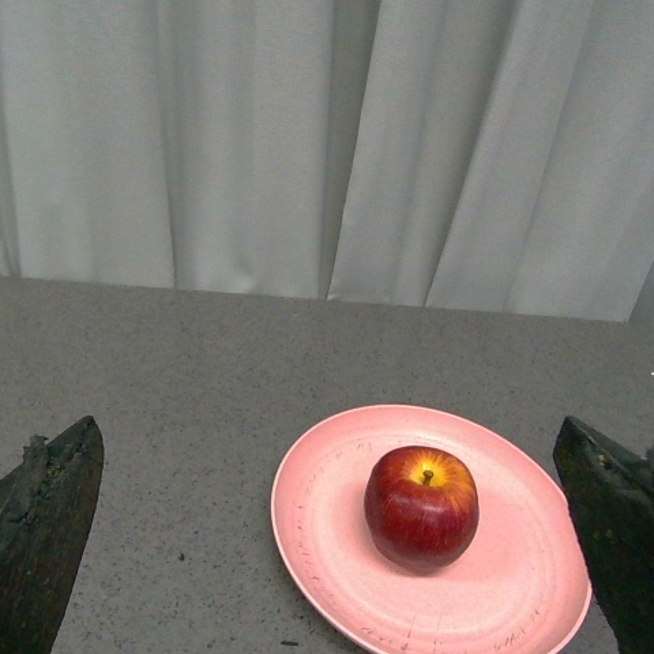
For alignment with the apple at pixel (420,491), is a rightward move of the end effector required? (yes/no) yes
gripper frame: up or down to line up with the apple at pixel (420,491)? down
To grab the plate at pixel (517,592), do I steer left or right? right
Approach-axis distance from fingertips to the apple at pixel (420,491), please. ~0.178 metres
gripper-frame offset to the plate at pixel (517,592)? 0.159 metres to the right; 0.273 metres down; 0.155 metres forward
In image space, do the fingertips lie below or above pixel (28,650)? above
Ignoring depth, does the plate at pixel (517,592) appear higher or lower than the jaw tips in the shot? lower
